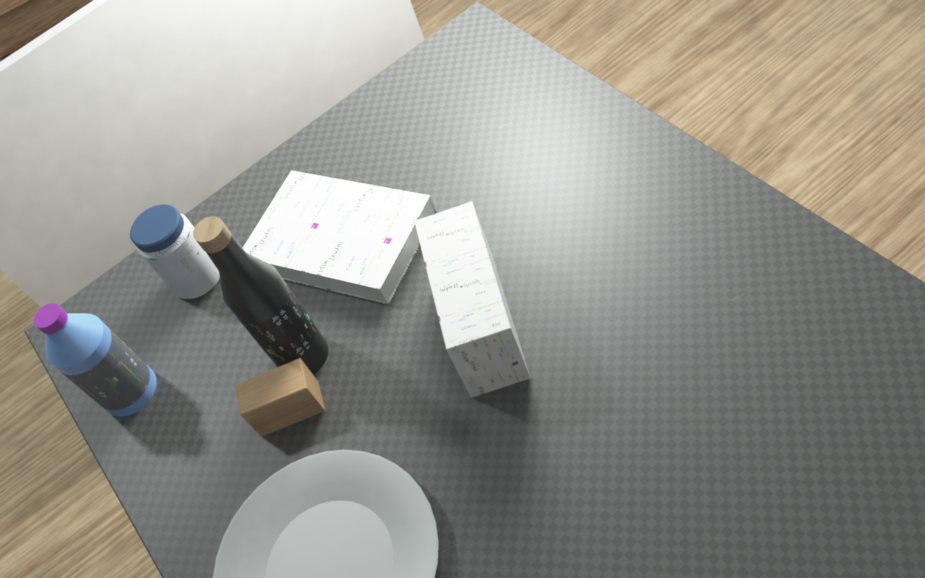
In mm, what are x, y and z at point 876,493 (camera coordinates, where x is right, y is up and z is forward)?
(357, -176, 816)

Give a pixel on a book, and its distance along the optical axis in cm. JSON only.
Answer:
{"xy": [340, 235], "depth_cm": 110.3}

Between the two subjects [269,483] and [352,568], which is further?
[269,483]

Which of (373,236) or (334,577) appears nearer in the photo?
(334,577)

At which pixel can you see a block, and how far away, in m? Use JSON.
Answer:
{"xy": [280, 397], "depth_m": 0.967}

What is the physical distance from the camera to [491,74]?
1.241 m

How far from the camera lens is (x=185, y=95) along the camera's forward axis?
1.422 m

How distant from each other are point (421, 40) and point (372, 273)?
0.716 m

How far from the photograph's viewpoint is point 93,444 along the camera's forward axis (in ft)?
3.476

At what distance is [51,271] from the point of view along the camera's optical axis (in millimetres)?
1455

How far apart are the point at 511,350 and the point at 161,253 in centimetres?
42.9

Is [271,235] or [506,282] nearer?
[506,282]

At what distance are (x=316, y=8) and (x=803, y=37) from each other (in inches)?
44.24

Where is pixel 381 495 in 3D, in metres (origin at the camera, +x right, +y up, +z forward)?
(-0.078, -0.201, 0.923)

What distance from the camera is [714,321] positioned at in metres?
0.951

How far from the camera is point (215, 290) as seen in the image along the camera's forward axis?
1146 millimetres

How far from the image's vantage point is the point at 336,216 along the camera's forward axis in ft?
3.681

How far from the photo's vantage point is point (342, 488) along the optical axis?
0.941 meters

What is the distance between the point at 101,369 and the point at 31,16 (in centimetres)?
159.9
